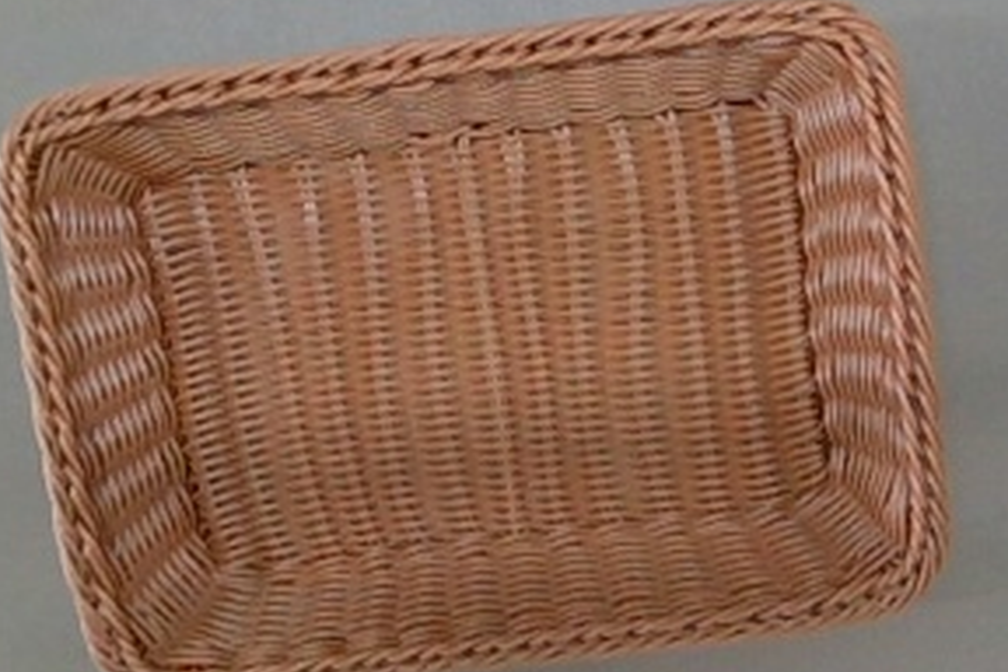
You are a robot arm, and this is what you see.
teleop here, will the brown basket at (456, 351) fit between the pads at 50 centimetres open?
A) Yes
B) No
A)
